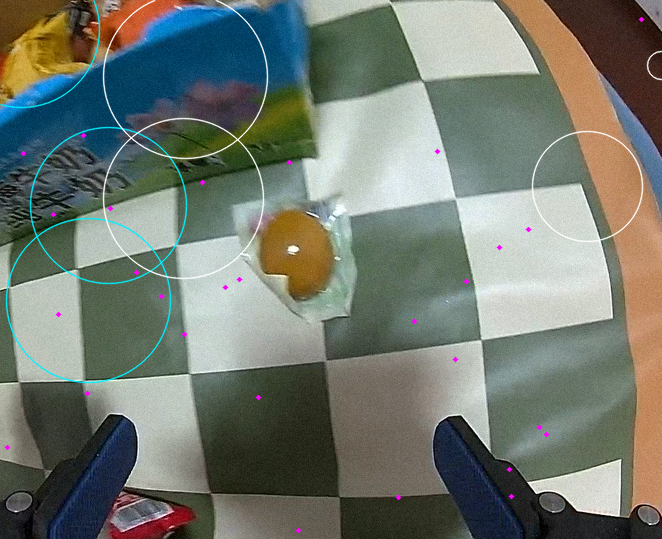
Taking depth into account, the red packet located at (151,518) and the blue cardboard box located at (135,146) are 7.9 in apart.
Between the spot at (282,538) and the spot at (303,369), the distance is 3.8 in.
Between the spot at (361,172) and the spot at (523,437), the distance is 6.3 in.
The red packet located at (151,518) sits 6.5 in from the camera.
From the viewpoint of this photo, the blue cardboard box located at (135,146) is 6.8 in away.
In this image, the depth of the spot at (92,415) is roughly 8.1 in.
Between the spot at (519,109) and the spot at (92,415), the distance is 12.8 in.
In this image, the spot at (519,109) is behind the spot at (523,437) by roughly 1.3 in.
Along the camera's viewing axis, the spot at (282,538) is 6.8 in out.
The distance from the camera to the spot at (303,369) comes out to 7.6 in.
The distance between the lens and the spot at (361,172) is 8.2 in.
